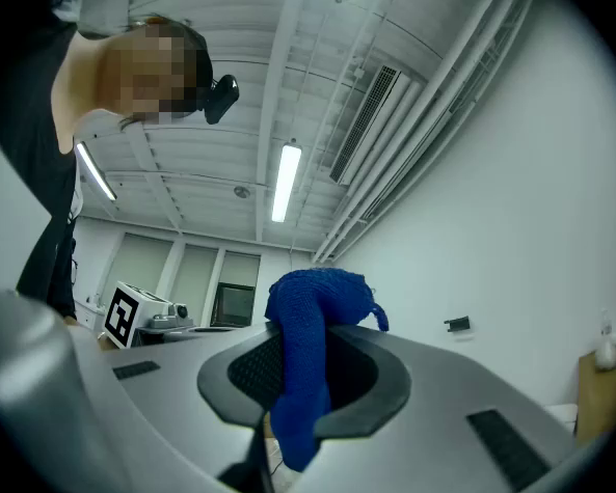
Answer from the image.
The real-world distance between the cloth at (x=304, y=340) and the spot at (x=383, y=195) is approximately 6.9 feet.
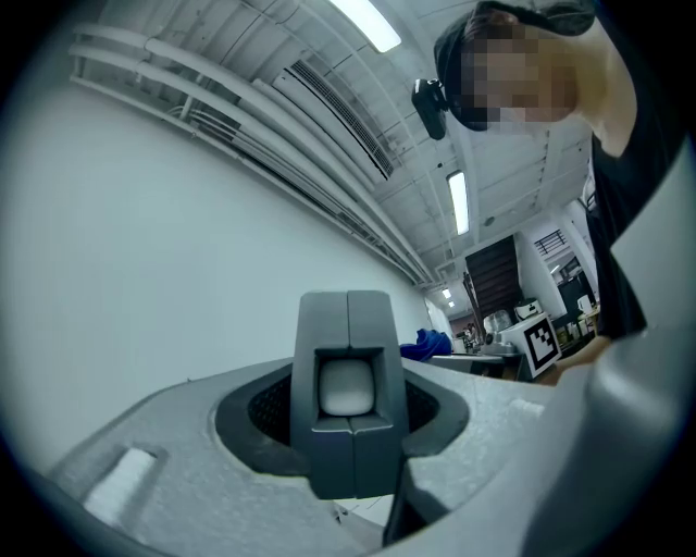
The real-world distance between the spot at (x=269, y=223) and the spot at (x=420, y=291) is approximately 13.1 feet.
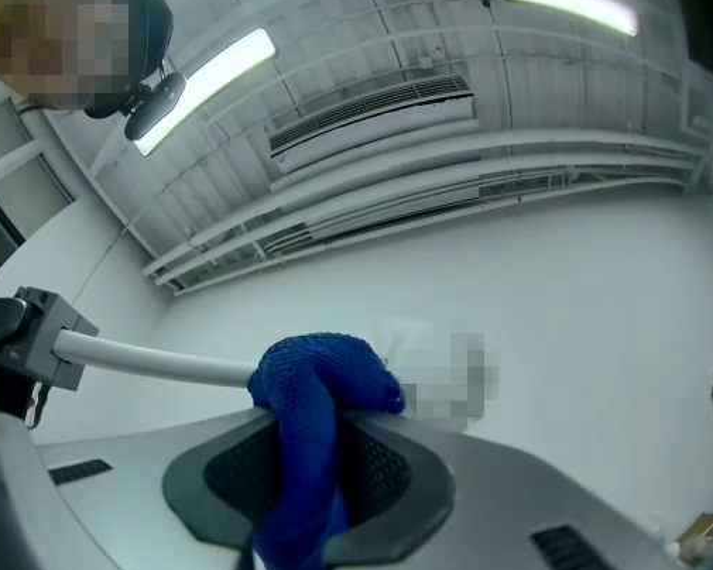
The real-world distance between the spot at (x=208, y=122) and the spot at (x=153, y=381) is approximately 6.4 feet.
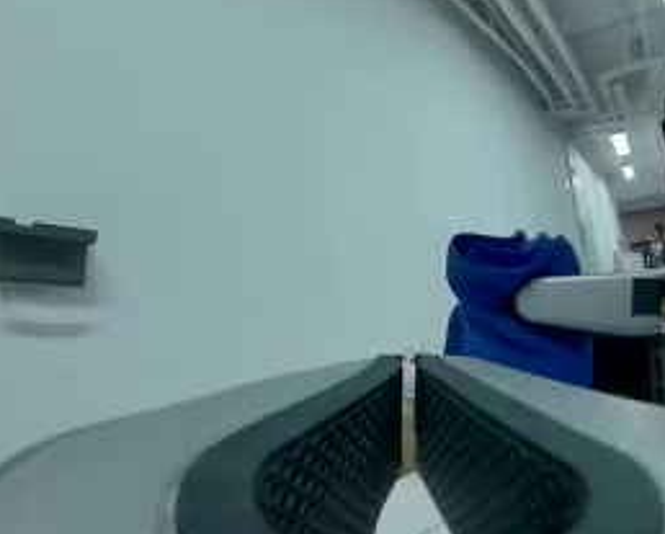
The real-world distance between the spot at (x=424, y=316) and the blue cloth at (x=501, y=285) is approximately 4.4 feet.
